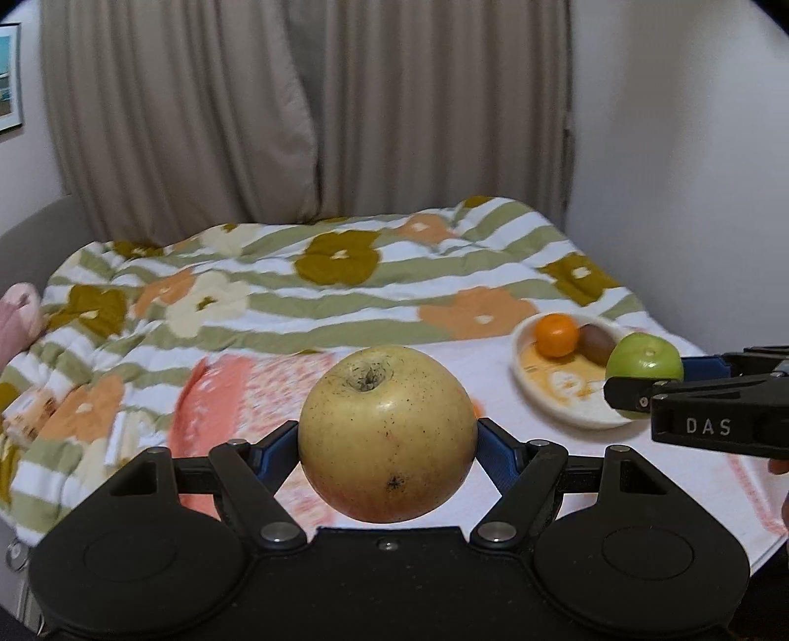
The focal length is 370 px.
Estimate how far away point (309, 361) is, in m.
0.460
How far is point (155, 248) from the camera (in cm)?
131.7
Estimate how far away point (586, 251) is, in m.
1.321
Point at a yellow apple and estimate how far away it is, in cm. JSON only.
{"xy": [387, 438], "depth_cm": 11.2}
